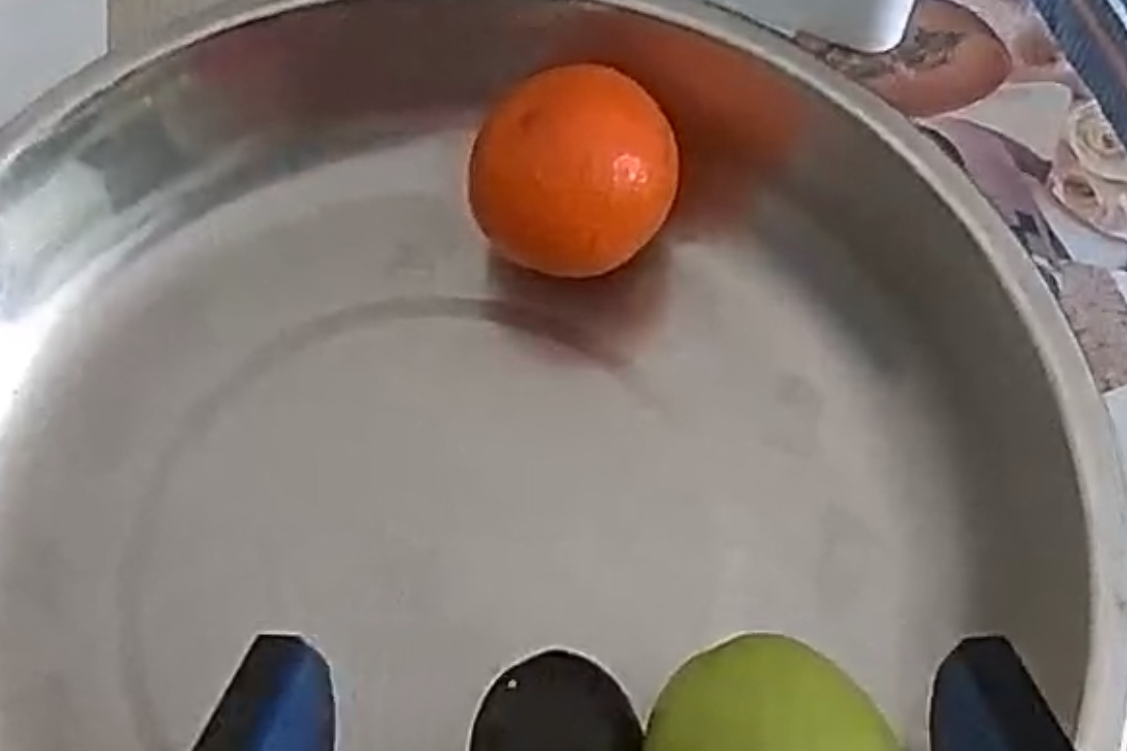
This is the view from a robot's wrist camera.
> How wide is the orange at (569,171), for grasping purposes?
3.8 cm
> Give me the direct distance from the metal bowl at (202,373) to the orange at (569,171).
8.4 cm
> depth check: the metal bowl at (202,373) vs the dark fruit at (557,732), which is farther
the metal bowl
